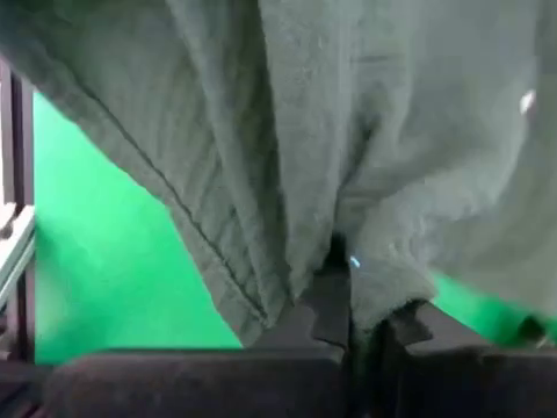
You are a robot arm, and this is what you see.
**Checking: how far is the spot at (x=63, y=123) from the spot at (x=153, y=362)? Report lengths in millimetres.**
about 254 mm

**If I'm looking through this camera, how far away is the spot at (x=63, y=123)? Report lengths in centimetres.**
about 24.7 cm

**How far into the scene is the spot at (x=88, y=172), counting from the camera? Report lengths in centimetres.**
about 25.4 cm

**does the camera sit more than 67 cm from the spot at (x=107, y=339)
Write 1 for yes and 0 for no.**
0

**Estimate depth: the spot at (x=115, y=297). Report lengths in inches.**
about 10.6 in

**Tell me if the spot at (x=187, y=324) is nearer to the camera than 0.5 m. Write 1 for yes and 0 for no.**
1

